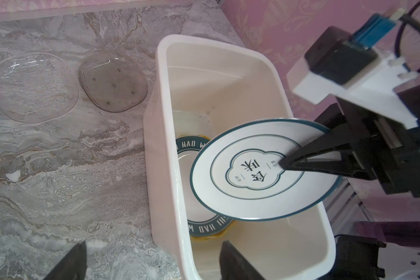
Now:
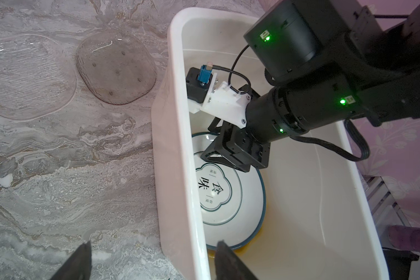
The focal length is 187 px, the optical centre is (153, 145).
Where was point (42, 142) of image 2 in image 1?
[47, 143]
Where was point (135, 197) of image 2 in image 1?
[128, 192]
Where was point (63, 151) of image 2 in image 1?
[65, 151]
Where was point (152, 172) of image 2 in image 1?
[144, 171]
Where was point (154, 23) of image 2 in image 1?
[145, 46]
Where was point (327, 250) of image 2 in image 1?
[291, 229]
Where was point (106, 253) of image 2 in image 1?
[103, 242]
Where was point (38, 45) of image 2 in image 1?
[46, 62]
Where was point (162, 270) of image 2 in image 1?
[153, 258]
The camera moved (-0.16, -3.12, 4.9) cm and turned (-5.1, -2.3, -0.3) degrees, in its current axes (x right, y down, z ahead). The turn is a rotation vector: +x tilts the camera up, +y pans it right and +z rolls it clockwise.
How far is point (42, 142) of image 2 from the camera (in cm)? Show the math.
In image 1: (47, 143)
Lens distortion: small
With the camera's turn undone = (47, 143) rotated by (5.1, 2.3, 0.3) degrees = (56, 126)
Disparity in y = 126 - 142 = -16 px
Pixels from centre = 126 - 145 = -19 px
Depth = (focal length * move down - pixels from centre * move ahead) / disparity = (187 * (-3.12) - (-19) * 4.9) / (-16) = (-583.44 - (-93.1)) / (-16) = -490.34 / (-16) = 30.6 cm
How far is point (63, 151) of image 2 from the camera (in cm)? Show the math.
In image 1: (65, 151)
Lens distortion: small
With the camera's turn undone = (65, 151) rotated by (5.1, 2.3, 0.3) degrees = (74, 134)
Disparity in y = 134 - 151 = -17 px
Pixels from centre = 134 - 145 = -11 px
Depth = (focal length * move down - pixels from centre * move ahead) / disparity = (187 * (-3.12) - (-11) * 4.9) / (-17) = (-583.44 - (-53.9)) / (-17) = -529.54 / (-17) = 31.1 cm
